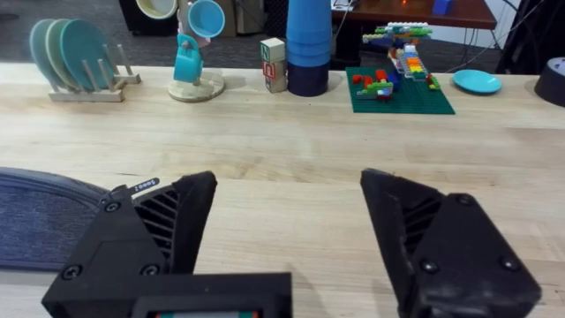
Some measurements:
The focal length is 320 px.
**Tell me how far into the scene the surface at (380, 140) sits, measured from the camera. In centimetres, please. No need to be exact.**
47 cm

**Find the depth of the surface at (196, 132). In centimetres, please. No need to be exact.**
49 cm

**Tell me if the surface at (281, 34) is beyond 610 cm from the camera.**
no

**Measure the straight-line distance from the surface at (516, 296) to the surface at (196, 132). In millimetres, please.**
447 mm

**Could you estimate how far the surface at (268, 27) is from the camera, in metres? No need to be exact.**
3.16 m

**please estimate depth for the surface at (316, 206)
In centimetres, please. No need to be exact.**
37 cm

